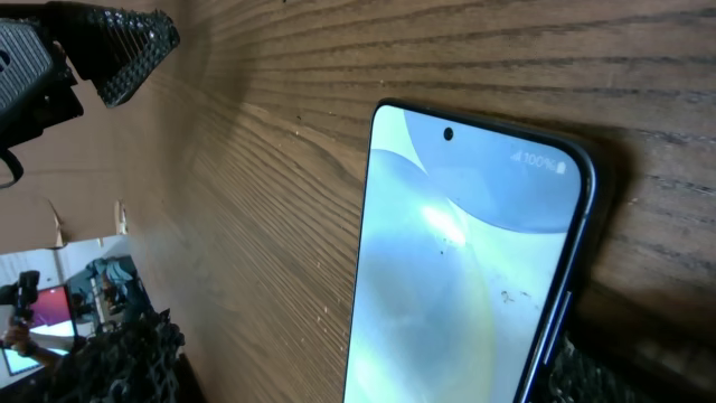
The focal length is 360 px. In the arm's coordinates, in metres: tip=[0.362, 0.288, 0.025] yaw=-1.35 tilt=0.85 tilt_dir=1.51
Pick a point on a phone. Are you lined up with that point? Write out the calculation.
Phone: at (459, 280)
Spot straight below the gripper: (416, 301)
Offset right in the picture ≈ 0.014 m
Offset up in the picture ≈ 0.013 m
Picture right, in the arm's axes = (cos(yaw), sin(yaw)) = (cos(-1.35), sin(-1.35)) = (0.219, -0.976)
Picture up, in the arm's axes = (-sin(yaw), cos(yaw)) = (0.976, 0.219)
Move = offset right × picture right + offset up × picture up = 0.014 × (0.219, -0.976) + 0.013 × (0.976, 0.219) = (0.016, -0.011) m
Target = tip + move = (0.362, 0.288) + (0.016, -0.011) = (0.378, 0.277) m
Length of the move = √(0.016² + (-0.011)²) = 0.019 m
Lined up (within 0.02 m)? 0.019 < 0.02, so yes
